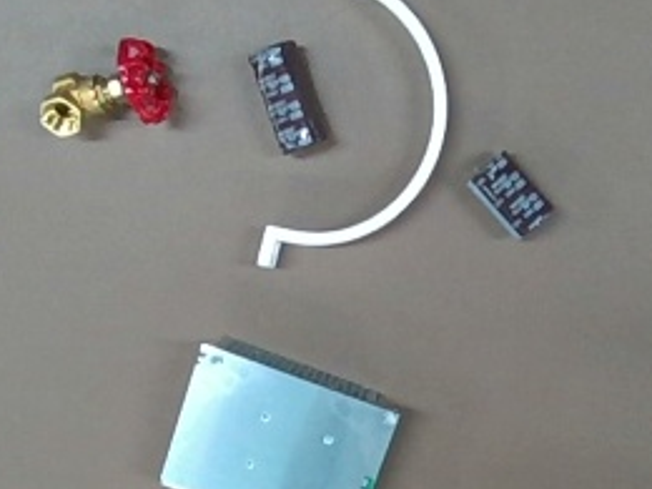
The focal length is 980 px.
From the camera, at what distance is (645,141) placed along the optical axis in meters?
0.597

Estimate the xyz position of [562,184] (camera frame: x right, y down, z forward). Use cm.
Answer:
(14.5, -3.5, 60.5)

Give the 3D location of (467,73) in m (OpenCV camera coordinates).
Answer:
(0.086, -0.101, 0.605)

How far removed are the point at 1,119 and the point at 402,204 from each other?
263 mm

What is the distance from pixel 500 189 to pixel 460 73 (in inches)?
2.96

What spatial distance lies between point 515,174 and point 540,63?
0.070 meters

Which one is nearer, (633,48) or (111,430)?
(633,48)

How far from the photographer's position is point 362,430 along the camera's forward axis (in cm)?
59.3

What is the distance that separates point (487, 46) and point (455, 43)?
20mm

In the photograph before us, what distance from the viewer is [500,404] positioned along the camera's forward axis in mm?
620

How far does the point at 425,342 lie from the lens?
62.2cm

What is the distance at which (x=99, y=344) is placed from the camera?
0.646m

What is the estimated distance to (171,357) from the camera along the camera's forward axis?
0.641 m

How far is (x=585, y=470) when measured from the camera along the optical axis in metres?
0.618

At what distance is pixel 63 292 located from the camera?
2.117 ft

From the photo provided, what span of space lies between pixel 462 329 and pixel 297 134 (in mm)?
160

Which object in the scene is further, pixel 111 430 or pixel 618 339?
pixel 111 430

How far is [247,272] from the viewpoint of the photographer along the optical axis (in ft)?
2.070

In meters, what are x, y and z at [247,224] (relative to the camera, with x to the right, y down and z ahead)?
(-0.050, -0.011, 0.628)

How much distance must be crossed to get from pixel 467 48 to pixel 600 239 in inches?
5.57
